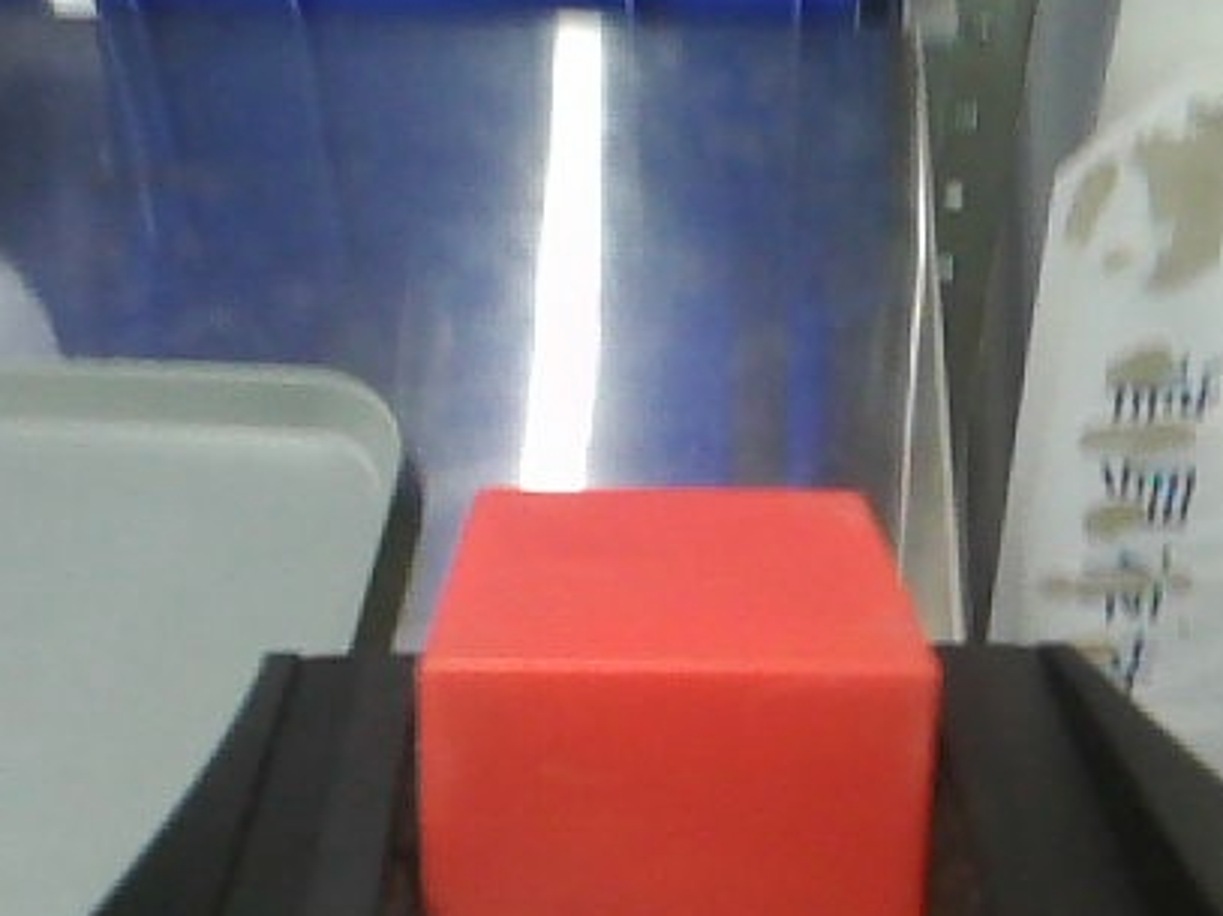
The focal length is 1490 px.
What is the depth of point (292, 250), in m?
0.486
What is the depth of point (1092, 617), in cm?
109.7
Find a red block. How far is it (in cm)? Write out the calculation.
Pixel: (683, 683)
Endpoints: (422, 795), (927, 795)
Apparent span = 927 - 422 = 505 px
True span ≈ 3.3 cm
Distance = focal length × true span / apparent span = 1490 × 3.3 / 505 = 9.7 cm
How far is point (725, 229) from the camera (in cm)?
48.3
